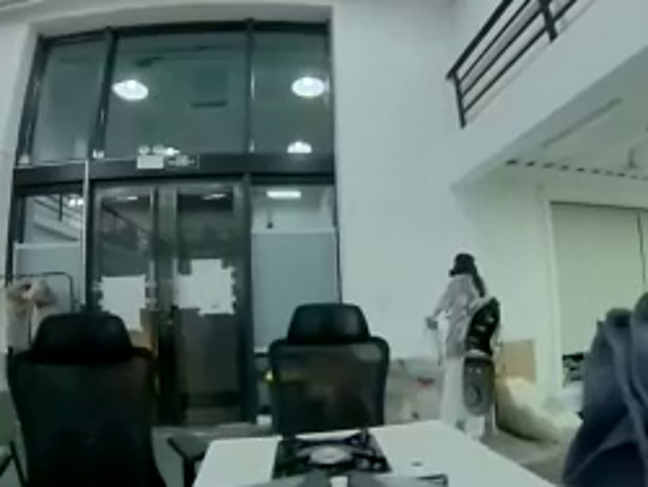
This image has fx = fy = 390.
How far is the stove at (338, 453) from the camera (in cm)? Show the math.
Real size ≈ 20.6 cm
Edges: (274, 457), (378, 451)
Size in pixels = sqrt((378 - 274)^2 + (457 - 451)^2) = 104 px
Distance from the camera = focal length * real size / size in pixels = 390 * 20.6 / 104 = 77.3 cm
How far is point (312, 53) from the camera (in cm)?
406.7
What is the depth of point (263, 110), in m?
3.917
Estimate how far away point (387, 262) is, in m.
3.727
